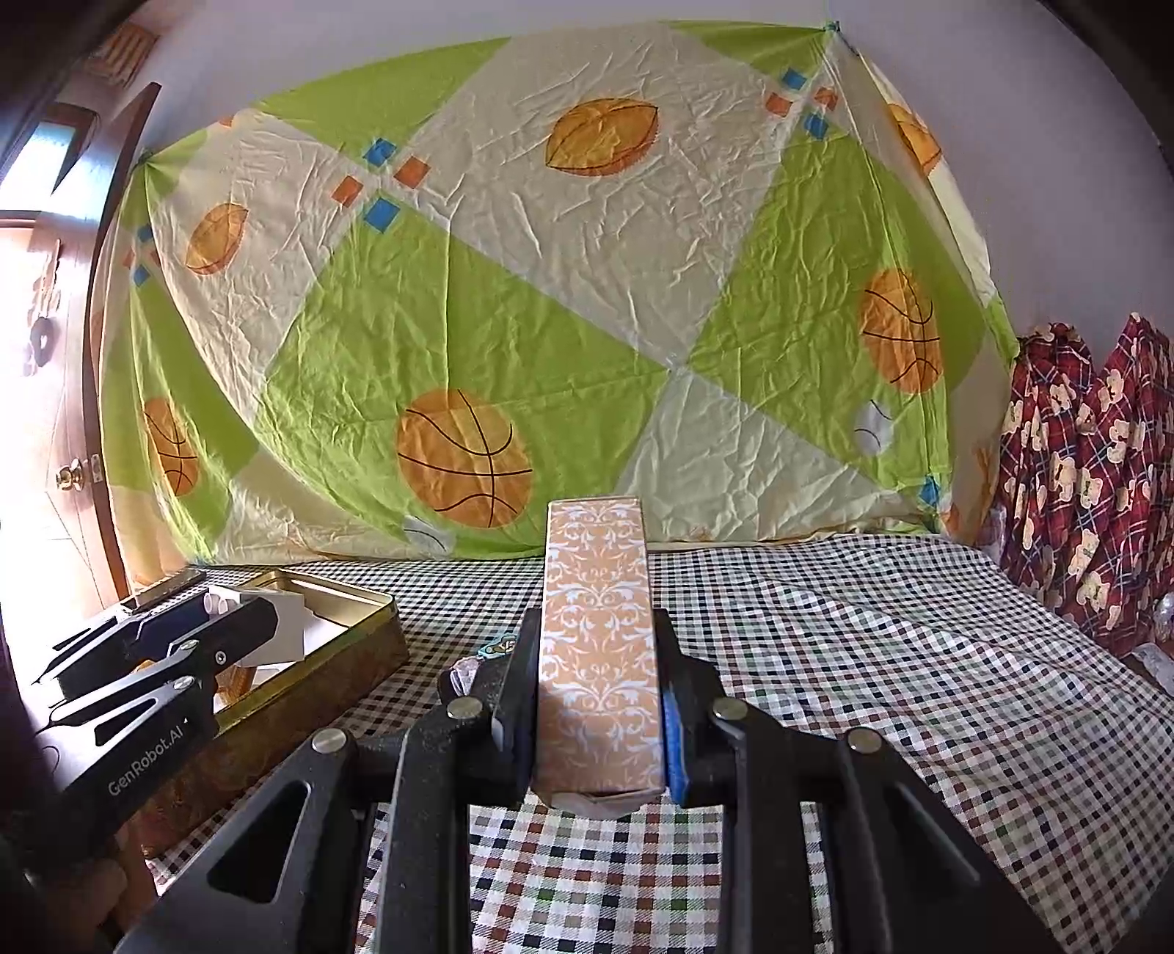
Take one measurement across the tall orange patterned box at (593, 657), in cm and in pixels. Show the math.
Real size ≈ 2.4 cm
Opposite edges: (540, 657), (656, 657)
Size in pixels = 656 − 540 = 116 px
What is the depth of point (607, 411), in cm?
46.9
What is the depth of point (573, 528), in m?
0.115
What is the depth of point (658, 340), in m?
0.451
